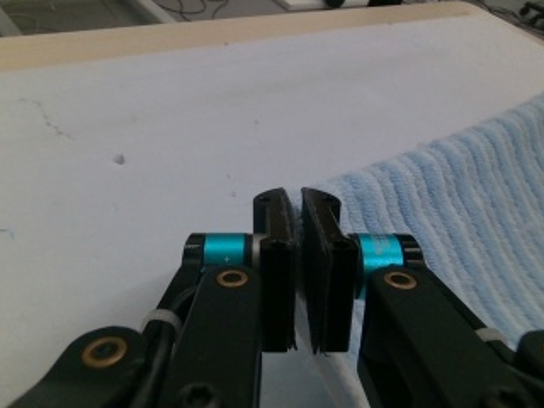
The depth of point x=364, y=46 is 0.339 m.
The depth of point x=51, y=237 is 0.146 m.
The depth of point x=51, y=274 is 0.136 m.
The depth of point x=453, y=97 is 0.309 m.
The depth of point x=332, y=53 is 0.314 m.
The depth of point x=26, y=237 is 0.143 m.
